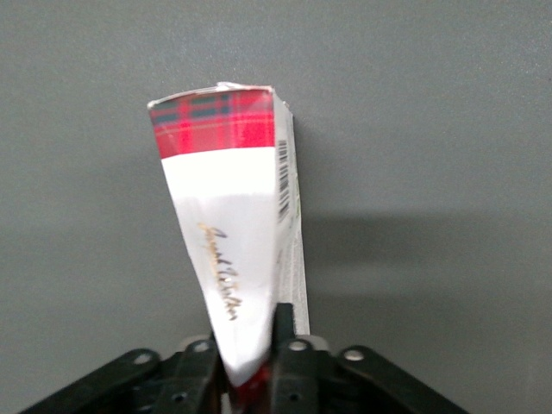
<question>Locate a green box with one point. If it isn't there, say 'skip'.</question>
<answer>skip</answer>
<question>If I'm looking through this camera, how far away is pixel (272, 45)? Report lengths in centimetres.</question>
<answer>19.5 centimeters</answer>
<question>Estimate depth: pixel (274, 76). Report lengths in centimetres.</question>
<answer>19.8 centimeters</answer>
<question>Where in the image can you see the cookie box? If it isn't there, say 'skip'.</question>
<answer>(233, 251)</answer>
